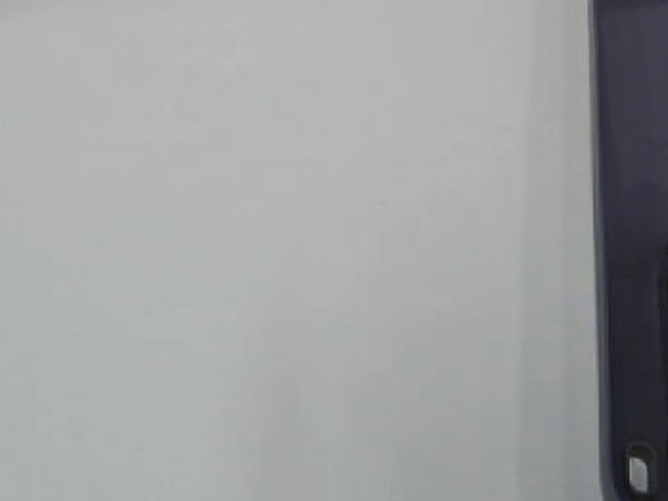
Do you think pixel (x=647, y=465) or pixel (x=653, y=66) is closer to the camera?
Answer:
pixel (x=647, y=465)
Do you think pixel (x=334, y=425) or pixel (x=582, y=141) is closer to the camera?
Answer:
pixel (x=334, y=425)
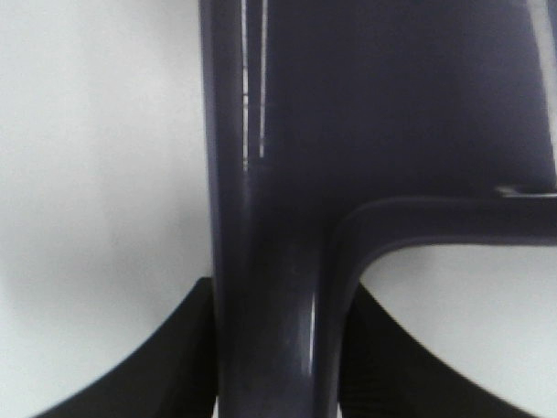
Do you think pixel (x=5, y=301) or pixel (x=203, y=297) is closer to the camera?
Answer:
pixel (x=203, y=297)
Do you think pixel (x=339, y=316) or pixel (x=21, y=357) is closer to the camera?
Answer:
pixel (x=339, y=316)
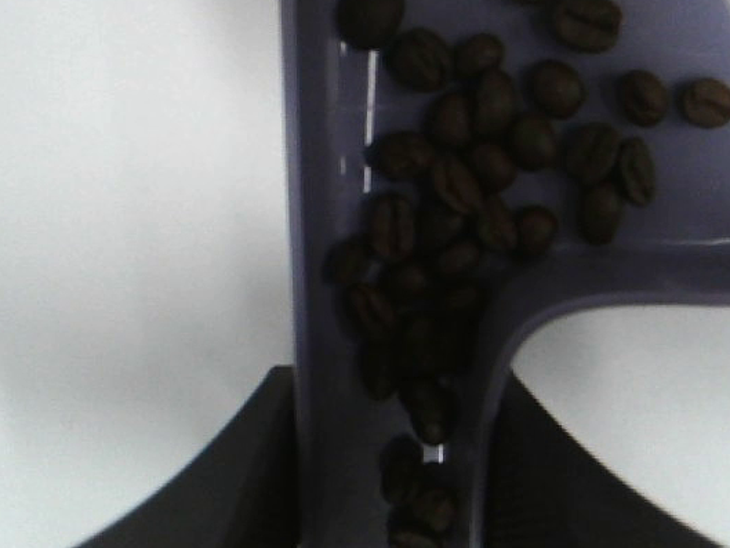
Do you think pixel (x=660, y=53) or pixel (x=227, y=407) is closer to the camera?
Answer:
pixel (x=660, y=53)
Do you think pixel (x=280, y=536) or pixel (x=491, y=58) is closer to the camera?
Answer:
pixel (x=280, y=536)
